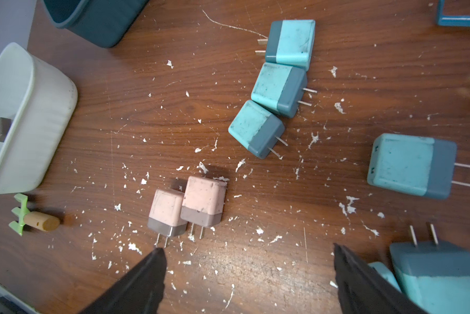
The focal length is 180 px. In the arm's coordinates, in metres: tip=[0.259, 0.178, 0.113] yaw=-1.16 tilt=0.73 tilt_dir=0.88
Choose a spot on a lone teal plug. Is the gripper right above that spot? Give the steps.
Lone teal plug: pixel (413, 165)
Where the gripper would land: (278, 225)
Gap right in the picture ≈ 0.109 m
Gap up in the picture ≈ 0.052 m
Picture right, in the arm's axes = (cos(yaw), sin(yaw)) = (cos(-1.16), sin(-1.16)) = (0.399, -0.917)
Picture up, in the arm's axes = (-sin(yaw), cos(yaw)) = (0.917, 0.399)
Move = gap right × picture right + gap up × picture up = 0.109 × (0.399, -0.917) + 0.052 × (0.917, 0.399) = (0.091, -0.079) m
Goal = tip + move = (0.259, 0.178) + (0.091, -0.079) = (0.350, 0.099) m
Distance to move = √(0.091² + (-0.079)²) = 0.121 m
Lined up (within 0.02 m)? 0.121 ≥ 0.02, so no
